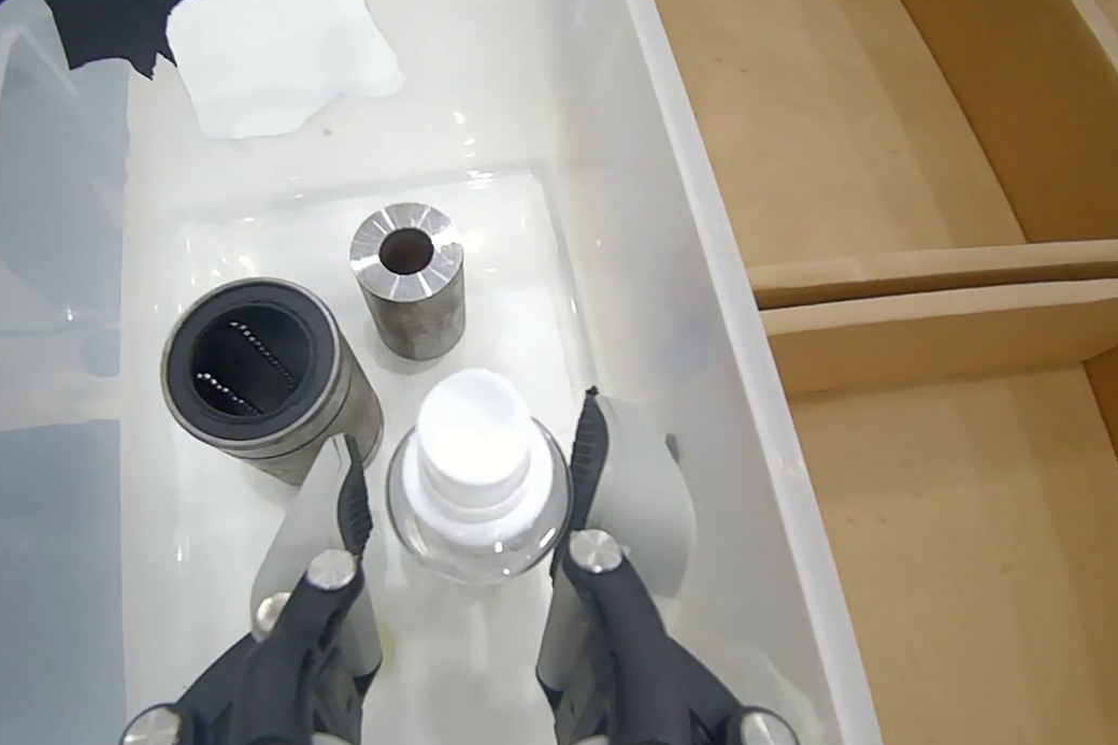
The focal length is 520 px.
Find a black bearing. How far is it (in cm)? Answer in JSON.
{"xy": [264, 376], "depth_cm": 17.5}
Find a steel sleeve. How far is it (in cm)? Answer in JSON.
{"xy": [413, 291], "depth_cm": 16.7}
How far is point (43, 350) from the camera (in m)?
0.147
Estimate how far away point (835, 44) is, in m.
0.255
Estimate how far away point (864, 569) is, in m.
0.190
